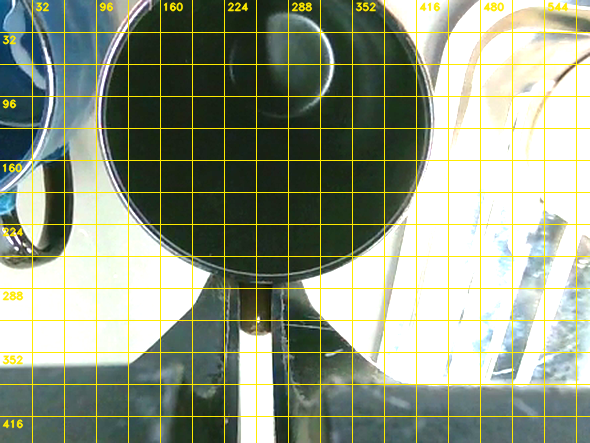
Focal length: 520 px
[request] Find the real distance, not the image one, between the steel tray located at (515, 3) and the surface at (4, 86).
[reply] 21.7 centimetres
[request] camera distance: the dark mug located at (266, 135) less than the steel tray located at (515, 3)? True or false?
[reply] true
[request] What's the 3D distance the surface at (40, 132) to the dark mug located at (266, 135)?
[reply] 6.8 centimetres
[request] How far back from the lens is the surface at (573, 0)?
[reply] 21.5 centimetres
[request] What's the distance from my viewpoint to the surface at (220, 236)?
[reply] 11.9 centimetres
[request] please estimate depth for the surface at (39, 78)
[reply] 21.9 centimetres
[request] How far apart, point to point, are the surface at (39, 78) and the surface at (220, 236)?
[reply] 15.2 centimetres
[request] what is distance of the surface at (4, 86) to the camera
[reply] 21.6 centimetres
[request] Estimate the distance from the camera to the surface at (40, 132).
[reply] 15.0 centimetres
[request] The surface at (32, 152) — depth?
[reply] 15.1 centimetres
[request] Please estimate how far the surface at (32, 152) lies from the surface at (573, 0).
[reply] 21.3 centimetres
